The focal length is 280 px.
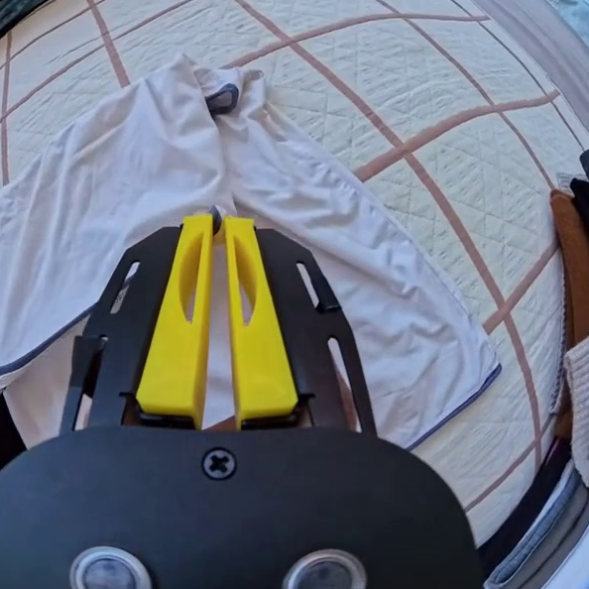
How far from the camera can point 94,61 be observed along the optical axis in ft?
0.753

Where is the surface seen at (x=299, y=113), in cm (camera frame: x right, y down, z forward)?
(1.4, -18.7, 25.4)

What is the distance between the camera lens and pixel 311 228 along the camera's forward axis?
0.805 ft

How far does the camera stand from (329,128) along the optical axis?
256mm

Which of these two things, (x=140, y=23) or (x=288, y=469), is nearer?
(x=288, y=469)

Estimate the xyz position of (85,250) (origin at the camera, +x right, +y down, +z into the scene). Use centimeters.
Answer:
(-20.6, -4.0, 22.0)

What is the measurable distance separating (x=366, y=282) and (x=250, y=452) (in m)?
0.214

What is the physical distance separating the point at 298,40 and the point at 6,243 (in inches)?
18.02

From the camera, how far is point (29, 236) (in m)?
0.211

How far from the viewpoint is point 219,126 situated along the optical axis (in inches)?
9.51

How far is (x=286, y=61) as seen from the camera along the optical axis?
0.257 meters

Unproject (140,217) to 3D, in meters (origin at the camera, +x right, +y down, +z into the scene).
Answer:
(-0.143, -0.070, 0.223)

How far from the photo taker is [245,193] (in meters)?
0.241

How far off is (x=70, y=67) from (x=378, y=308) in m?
0.524

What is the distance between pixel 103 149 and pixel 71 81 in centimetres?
16.6

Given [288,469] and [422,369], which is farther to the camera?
[422,369]

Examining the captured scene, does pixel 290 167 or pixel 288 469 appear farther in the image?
pixel 290 167

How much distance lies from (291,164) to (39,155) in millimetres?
318

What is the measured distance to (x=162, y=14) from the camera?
0.246 m

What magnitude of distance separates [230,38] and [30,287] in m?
0.399

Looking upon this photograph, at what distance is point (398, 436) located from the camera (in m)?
0.245
